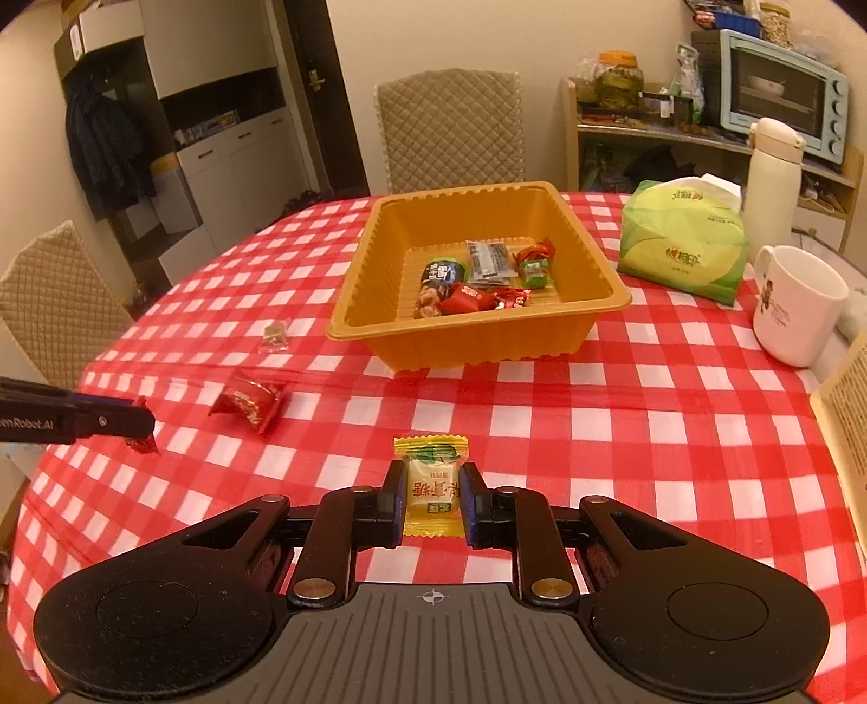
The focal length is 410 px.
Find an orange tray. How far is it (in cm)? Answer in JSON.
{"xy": [590, 260], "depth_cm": 30.4}
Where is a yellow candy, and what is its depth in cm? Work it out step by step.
Position in the image: (433, 487)
Endpoints: (431, 435), (431, 538)
Size in pixels = 538 − 435 = 103 px
True size ≈ 3.7 cm
Distance = focal length × true size / size in pixels = 410 × 3.7 / 103 = 14.7 cm
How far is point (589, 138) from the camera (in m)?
1.08
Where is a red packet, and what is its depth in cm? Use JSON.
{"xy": [249, 403], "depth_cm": 29.8}
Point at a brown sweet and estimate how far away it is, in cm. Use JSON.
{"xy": [274, 333], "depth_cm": 38.6}
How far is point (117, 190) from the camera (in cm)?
150.3
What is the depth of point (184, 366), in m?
0.39
